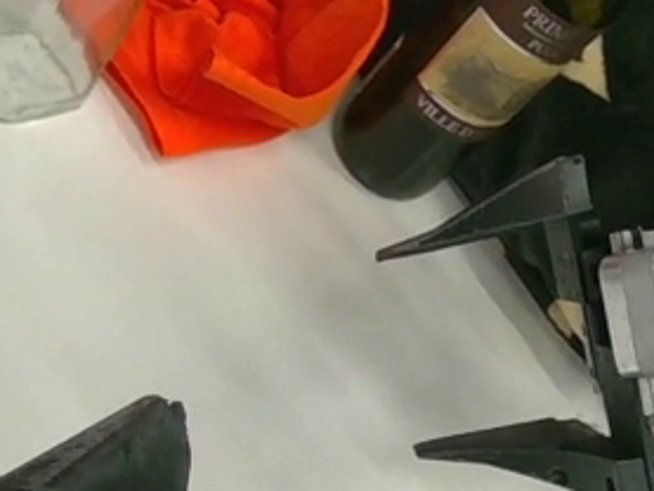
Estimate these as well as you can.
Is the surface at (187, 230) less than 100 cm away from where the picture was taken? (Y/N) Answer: Y
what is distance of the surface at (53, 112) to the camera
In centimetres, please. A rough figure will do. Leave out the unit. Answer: 53
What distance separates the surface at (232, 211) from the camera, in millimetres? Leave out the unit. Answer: 554
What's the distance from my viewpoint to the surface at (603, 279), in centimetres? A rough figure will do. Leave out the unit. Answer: 34
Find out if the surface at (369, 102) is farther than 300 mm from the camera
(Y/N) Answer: Y
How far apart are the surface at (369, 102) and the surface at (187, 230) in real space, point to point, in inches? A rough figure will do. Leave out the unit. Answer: 5
